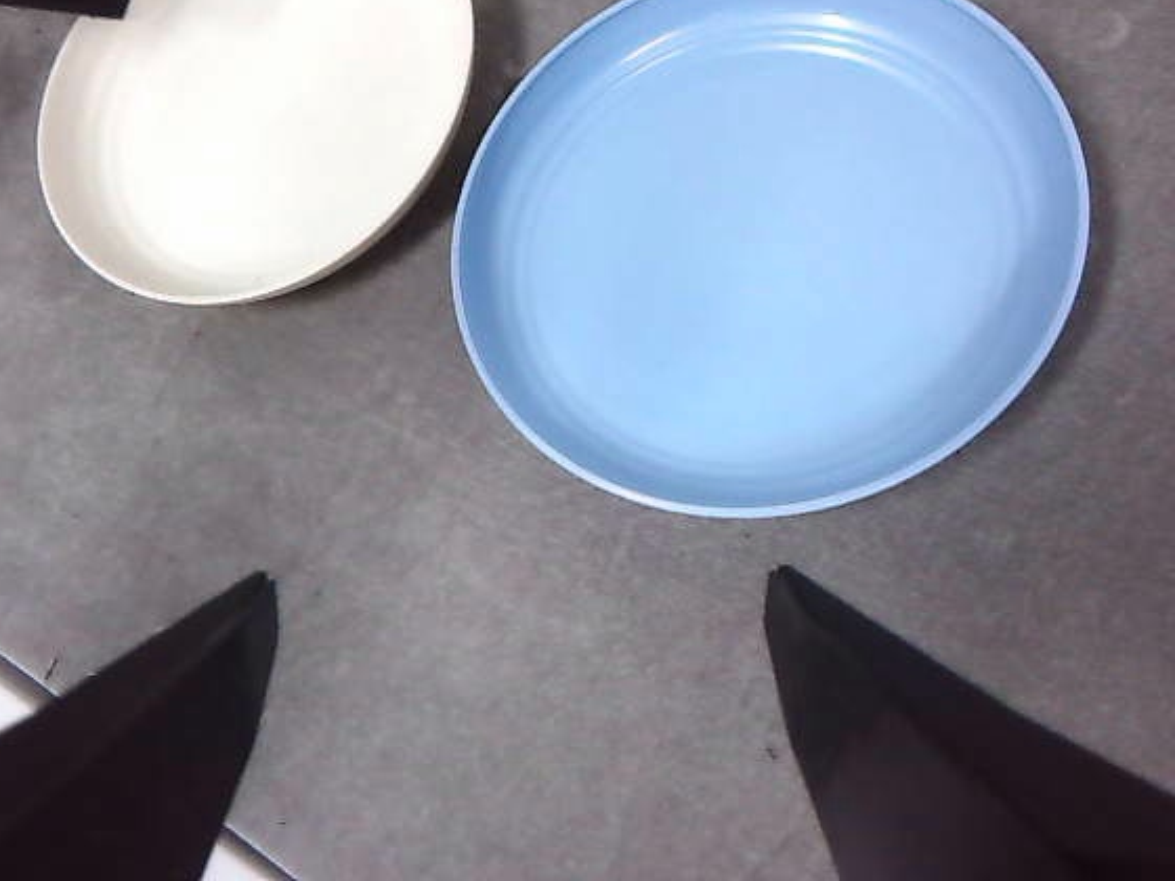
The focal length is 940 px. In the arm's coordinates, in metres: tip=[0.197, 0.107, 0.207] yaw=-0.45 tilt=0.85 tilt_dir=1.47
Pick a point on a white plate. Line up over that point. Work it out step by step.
White plate: at (250, 84)
Spot straight below the gripper: (743, 712)
Gap right in the picture ≈ -0.191 m
Gap up in the picture ≈ 0.265 m
Picture right, in the arm's axes = (cos(yaw), sin(yaw)) = (cos(-0.45), sin(-0.45)) = (0.900, -0.435)
Picture up, in the arm's axes = (-sin(yaw), cos(yaw)) = (0.435, 0.900)
Move = gap right · picture right + gap up · picture up = -0.191 · (0.900, -0.435) + 0.265 · (0.435, 0.900) = (-0.057, 0.322) m
New position = tip + move = (0.197, 0.107) + (-0.057, 0.322) = (0.140, 0.429) m
Length of the move = √((-0.057)² + 0.322²) = 0.327 m
Lined up already (within 0.02 m)? 0.327 ≥ 0.02, so no
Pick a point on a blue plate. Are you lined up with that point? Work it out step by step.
Blue plate: at (773, 231)
Spot straight below the gripper: (743, 712)
Gap right in the picture ≈ 0.024 m
Gap up in the picture ≈ 0.154 m
Picture right, in the arm's axes = (cos(yaw), sin(yaw)) = (cos(-0.45), sin(-0.45)) = (0.900, -0.435)
Picture up, in the arm's axes = (-sin(yaw), cos(yaw)) = (0.435, 0.900)
Move = gap right · picture right + gap up · picture up = 0.024 · (0.900, -0.435) + 0.154 · (0.435, 0.900) = (0.089, 0.128) m
New position = tip + move = (0.197, 0.107) + (0.089, 0.128) = (0.286, 0.235) m
Length of the move = √(0.089² + 0.128²) = 0.156 m
Lined up (within 0.02 m)? 0.156 ≥ 0.02, so no
